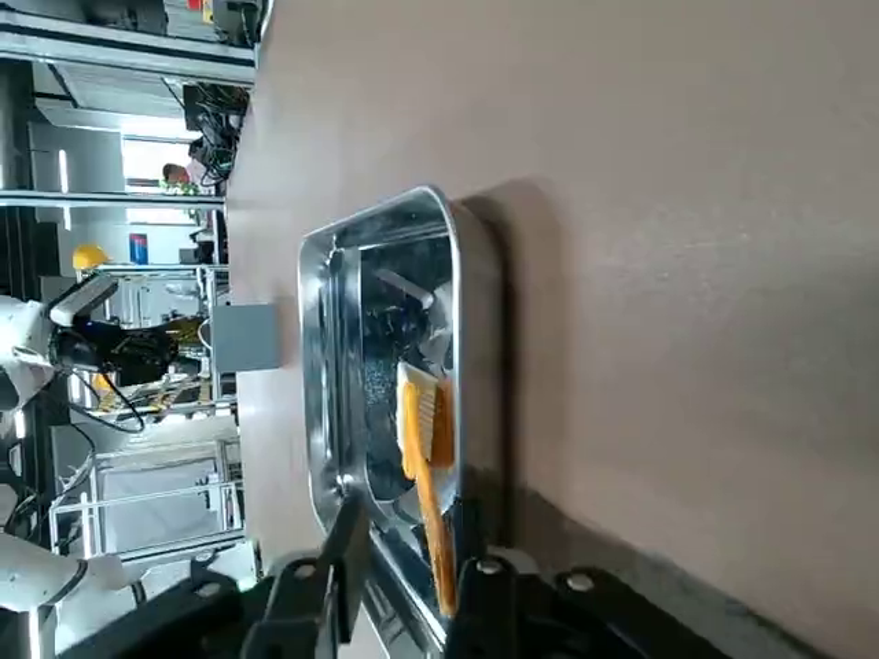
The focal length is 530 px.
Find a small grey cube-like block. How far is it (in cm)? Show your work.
Location: (245, 335)
Edge pixels: (242, 306), (248, 370)
Size in pixels = sqrt((248 - 242)^2 + (370 - 306)^2) = 64 px
Real size: about 8.6 cm
Depth = focal length * real size / size in pixels = 530 * 8.6 / 64 = 71.2 cm
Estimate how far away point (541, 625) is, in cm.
9.7
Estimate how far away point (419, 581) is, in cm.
26.5
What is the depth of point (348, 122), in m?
0.340
